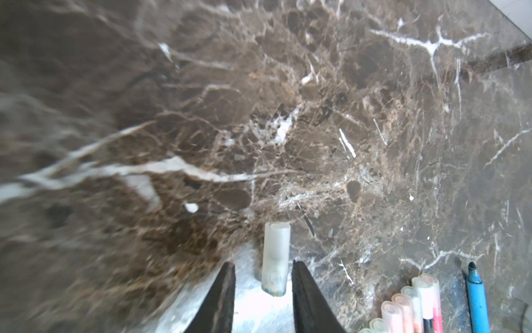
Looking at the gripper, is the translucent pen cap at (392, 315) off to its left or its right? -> For the translucent pen cap at (392, 315), it's right.
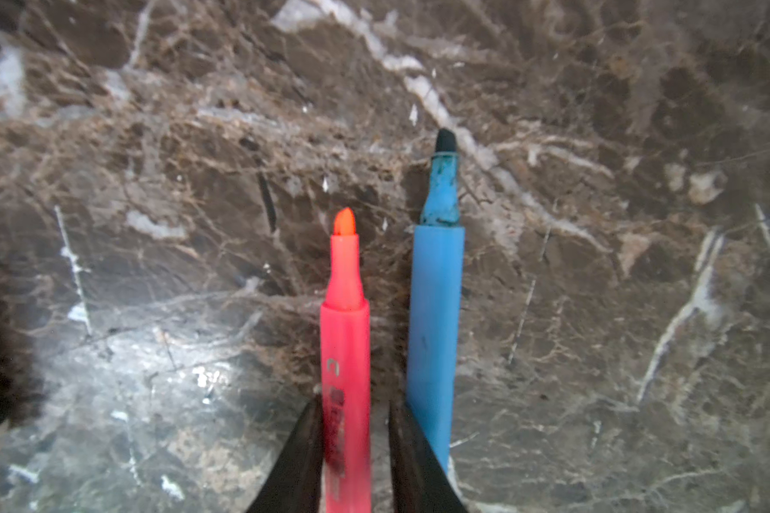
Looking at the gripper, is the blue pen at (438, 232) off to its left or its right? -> For the blue pen at (438, 232), it's right.
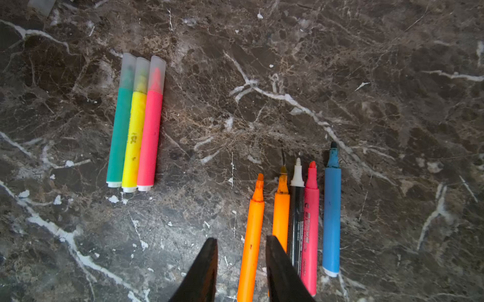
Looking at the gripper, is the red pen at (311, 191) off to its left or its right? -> For the red pen at (311, 191), it's right.
